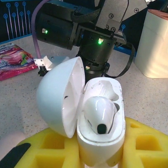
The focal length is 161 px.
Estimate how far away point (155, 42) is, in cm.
49.3
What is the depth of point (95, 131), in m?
0.062
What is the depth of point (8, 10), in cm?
61.9
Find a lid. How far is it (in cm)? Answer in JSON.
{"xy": [56, 94], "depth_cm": 5.9}
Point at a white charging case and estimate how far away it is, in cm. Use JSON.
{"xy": [101, 135], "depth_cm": 6.1}
